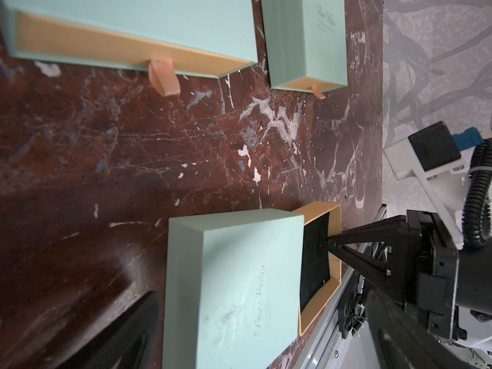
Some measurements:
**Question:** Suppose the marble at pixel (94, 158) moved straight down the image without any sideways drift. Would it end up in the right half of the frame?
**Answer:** No

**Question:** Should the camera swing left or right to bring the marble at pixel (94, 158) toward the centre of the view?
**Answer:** Left

